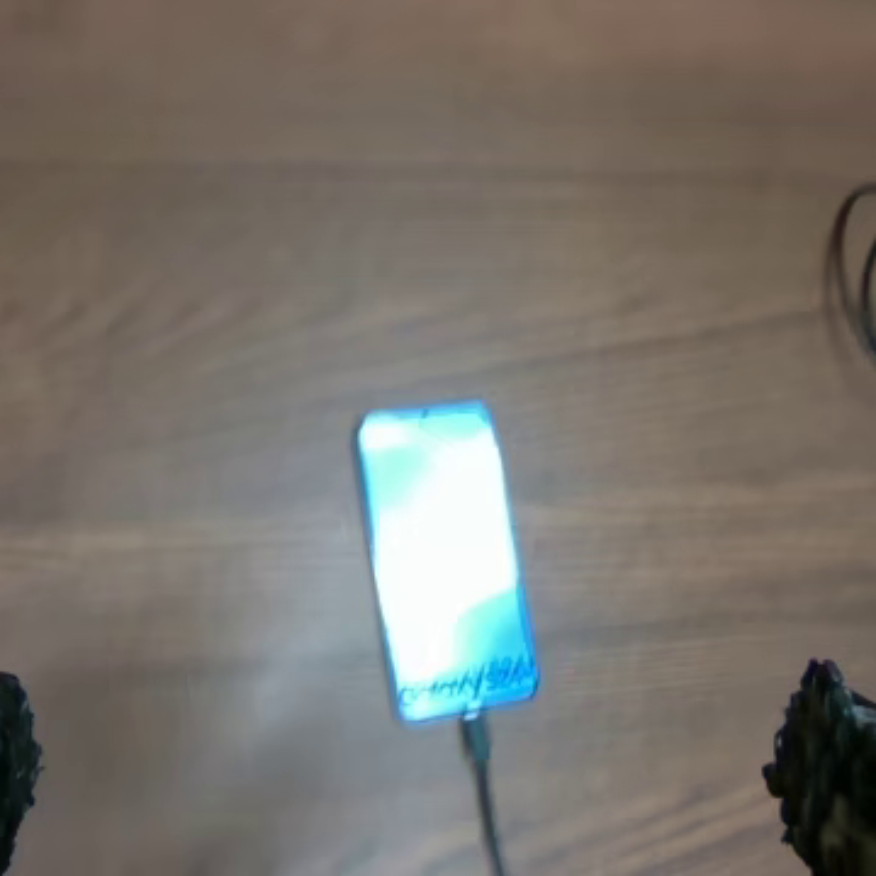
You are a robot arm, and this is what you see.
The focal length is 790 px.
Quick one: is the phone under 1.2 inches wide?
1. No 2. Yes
1
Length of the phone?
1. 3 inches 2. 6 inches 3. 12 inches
2
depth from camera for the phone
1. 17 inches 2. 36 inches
1
